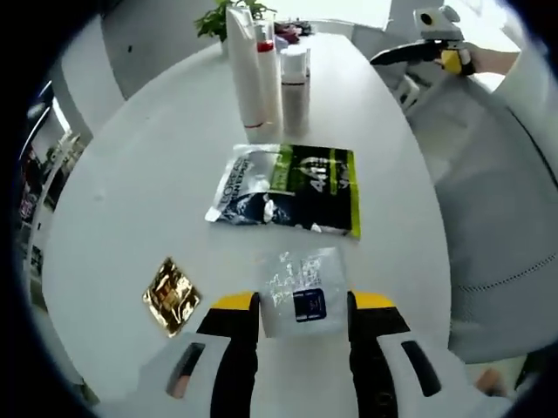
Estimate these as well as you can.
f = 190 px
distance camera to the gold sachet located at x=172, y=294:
143 mm
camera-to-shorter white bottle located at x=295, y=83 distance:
167 mm
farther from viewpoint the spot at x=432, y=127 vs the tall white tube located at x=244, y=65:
The spot at x=432, y=127
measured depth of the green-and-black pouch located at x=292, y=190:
194 mm
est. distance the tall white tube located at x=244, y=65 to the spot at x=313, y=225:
176 mm
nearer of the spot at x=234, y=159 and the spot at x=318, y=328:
The spot at x=318, y=328
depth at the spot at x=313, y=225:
177 mm
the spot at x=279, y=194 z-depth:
191 mm
